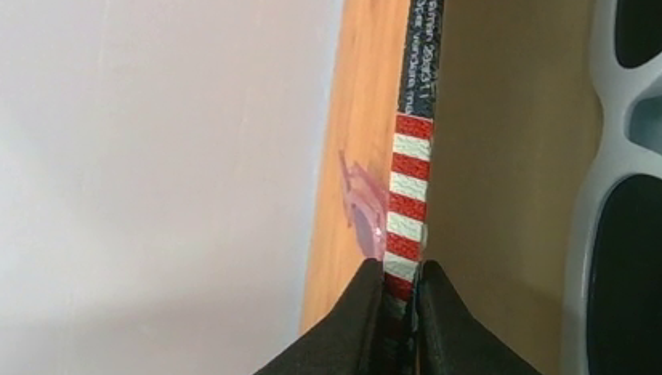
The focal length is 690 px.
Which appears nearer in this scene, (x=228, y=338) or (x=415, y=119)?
(x=415, y=119)

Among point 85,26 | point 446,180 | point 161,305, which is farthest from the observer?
point 161,305

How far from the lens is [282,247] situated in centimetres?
77.9

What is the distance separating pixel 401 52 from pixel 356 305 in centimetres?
38.8

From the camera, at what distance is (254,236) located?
0.77 meters

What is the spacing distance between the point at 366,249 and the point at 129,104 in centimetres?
39.8

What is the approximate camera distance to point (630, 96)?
0.15 metres

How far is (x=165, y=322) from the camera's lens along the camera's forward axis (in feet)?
2.54

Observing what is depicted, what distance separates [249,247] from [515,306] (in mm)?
638

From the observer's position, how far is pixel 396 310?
127 millimetres

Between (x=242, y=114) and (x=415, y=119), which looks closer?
(x=415, y=119)

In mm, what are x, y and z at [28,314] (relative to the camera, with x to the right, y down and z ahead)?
(-311, 132, 752)

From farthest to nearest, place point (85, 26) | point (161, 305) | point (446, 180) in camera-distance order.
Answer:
point (161, 305), point (85, 26), point (446, 180)

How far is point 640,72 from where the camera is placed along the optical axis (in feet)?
0.51

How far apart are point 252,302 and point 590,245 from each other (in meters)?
0.65

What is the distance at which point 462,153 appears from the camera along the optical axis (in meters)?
0.14

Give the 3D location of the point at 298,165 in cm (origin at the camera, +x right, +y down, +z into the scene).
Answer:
(-3.3, -2.4, 76.9)

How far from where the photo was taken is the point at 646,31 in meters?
0.16

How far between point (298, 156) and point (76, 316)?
0.944ft

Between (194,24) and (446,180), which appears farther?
(194,24)

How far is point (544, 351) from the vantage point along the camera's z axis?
0.508 ft

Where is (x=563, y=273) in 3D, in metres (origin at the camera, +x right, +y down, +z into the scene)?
(0.055, 0.020, 0.160)

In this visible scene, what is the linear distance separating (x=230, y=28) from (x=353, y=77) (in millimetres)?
176
